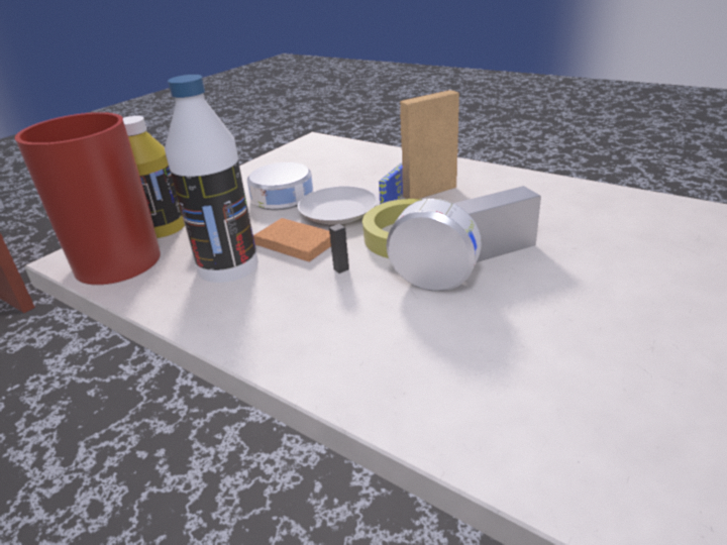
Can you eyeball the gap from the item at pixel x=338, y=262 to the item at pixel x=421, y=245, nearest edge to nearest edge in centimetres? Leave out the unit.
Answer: 4.8
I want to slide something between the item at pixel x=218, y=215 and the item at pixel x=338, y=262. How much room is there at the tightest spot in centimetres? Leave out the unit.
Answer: 8.5
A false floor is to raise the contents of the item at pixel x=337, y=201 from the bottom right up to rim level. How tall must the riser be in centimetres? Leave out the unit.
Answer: 1.3
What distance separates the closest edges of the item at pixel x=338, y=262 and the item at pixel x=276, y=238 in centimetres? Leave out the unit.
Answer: 3.2
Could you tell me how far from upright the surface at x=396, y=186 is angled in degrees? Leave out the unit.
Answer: 0
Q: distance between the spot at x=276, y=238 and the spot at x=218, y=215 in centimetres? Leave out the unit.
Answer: 9.6
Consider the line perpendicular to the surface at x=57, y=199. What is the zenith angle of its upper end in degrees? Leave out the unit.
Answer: 89
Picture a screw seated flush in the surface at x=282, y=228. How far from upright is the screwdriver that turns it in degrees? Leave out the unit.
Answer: 0
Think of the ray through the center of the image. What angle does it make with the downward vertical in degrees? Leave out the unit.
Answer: 58
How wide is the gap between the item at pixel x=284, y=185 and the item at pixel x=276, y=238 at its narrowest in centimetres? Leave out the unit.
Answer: 4.5
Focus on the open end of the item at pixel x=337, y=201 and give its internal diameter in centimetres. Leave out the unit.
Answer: 9.5
